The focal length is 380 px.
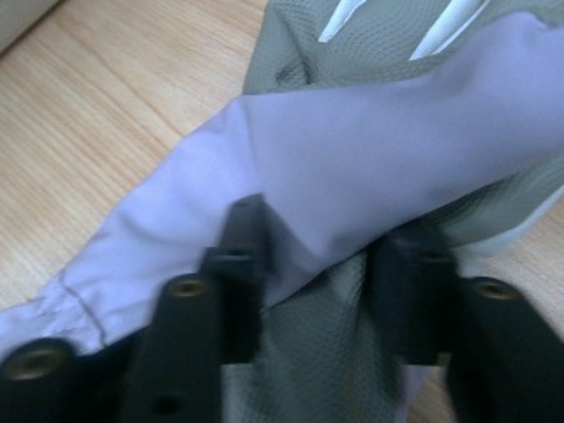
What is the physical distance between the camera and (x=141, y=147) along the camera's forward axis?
0.455 ft

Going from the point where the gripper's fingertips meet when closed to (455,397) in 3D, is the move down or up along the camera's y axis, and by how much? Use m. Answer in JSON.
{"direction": "down", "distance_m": 0.027}

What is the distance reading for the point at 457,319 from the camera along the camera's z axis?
6.9 cm

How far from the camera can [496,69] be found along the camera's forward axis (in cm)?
6.5

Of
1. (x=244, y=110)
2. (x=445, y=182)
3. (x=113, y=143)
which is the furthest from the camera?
(x=113, y=143)

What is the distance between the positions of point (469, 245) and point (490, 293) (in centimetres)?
3.1

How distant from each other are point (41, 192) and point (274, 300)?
0.10m

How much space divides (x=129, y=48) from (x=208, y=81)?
0.122ft

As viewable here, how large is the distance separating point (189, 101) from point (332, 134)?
77 mm

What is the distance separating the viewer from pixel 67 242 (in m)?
0.13

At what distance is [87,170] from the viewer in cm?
13.7

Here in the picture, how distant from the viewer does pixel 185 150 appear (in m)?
0.11

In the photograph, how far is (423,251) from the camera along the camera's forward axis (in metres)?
0.08

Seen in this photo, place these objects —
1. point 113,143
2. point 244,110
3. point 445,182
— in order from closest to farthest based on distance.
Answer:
point 445,182, point 244,110, point 113,143

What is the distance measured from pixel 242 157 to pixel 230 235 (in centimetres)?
2.8

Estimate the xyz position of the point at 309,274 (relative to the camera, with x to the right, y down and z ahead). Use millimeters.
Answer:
(7, 15, 93)

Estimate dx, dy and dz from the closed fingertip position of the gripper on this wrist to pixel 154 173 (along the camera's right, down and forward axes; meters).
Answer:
(-0.047, -0.018, 0.005)

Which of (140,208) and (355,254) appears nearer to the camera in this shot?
(355,254)

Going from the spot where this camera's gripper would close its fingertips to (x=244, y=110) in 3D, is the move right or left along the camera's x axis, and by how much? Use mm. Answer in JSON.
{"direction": "left", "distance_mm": 18}

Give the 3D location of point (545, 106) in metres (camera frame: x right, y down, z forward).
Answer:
(0.044, -0.017, 0.063)

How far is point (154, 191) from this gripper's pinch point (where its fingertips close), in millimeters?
47

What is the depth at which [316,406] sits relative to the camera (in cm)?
8.1

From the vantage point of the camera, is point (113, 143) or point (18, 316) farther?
point (113, 143)

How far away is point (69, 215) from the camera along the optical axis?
13.3 centimetres

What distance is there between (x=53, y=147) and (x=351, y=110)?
0.12 meters

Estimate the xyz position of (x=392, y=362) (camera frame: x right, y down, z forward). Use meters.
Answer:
(0.025, 0.035, 0.088)

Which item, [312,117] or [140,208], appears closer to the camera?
[312,117]
